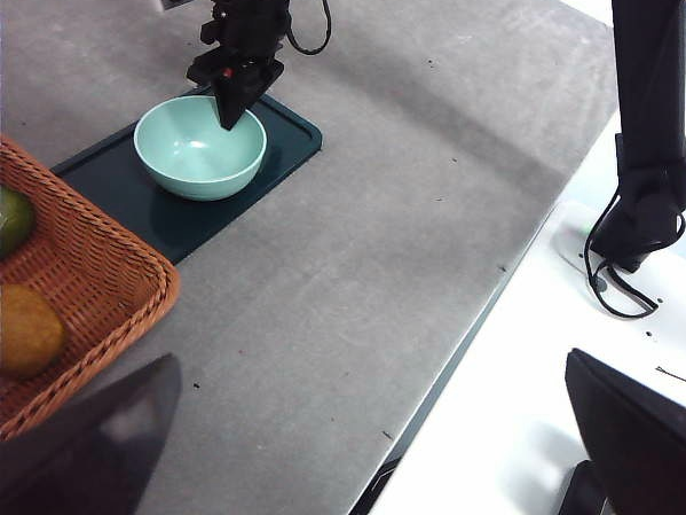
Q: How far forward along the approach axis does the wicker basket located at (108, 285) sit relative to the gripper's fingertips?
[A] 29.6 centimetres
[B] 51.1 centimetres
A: [A]
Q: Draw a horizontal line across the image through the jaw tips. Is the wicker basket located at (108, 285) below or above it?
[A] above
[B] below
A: [A]
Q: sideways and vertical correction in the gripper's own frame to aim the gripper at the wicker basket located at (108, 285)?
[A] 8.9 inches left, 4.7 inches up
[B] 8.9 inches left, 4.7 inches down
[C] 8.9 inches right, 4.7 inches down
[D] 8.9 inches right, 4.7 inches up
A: [B]
